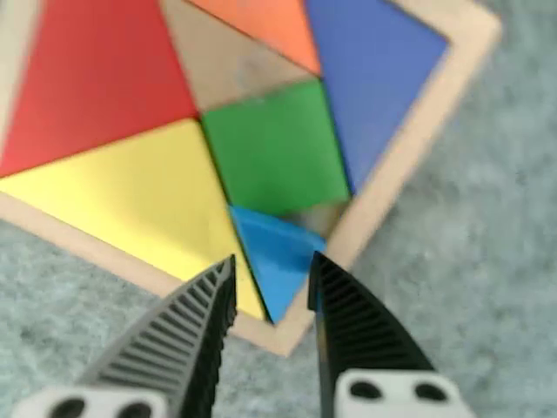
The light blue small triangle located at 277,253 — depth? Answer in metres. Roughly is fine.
Roughly 0.13 metres.
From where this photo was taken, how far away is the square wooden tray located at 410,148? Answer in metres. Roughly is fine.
Roughly 0.12 metres.
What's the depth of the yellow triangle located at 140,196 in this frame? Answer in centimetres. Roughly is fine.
Roughly 13 centimetres.
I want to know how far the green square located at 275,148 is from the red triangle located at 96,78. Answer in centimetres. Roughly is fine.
Roughly 6 centimetres.
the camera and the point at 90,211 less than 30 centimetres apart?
Yes.
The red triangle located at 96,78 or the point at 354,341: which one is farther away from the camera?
The red triangle located at 96,78.
